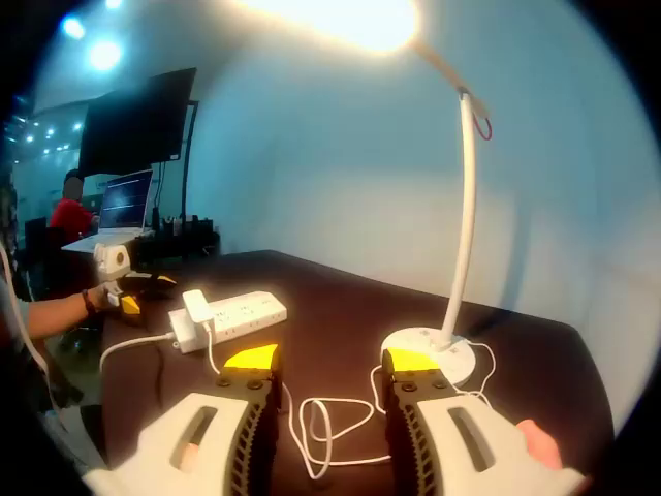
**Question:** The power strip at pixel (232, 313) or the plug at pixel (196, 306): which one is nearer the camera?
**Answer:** The plug.

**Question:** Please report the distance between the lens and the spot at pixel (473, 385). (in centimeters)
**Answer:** Around 19.9 centimeters.

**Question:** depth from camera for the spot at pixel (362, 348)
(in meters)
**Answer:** Around 0.305 meters.

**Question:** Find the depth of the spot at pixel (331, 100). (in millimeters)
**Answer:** Around 678 millimeters.

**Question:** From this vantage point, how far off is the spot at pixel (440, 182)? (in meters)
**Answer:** Around 0.498 meters.

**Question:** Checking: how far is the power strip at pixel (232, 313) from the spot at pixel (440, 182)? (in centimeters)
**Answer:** Around 55.5 centimeters.

